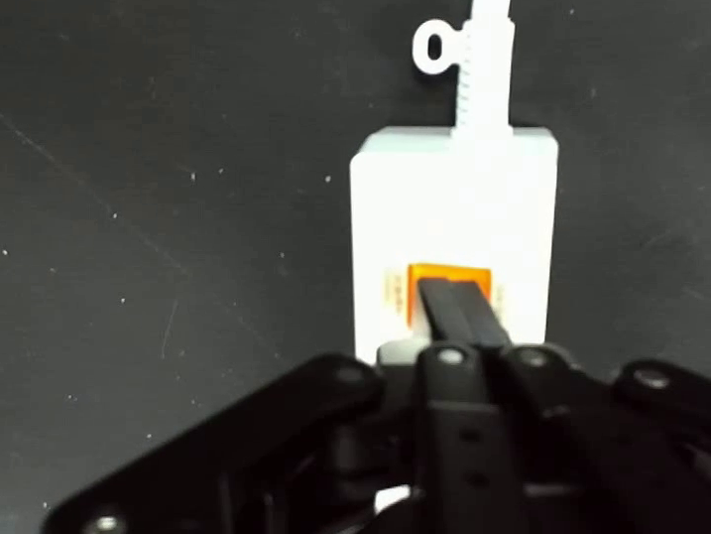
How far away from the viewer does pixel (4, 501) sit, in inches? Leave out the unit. 12.3
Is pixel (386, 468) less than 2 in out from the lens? no
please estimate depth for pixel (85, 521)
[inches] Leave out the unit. 3.4
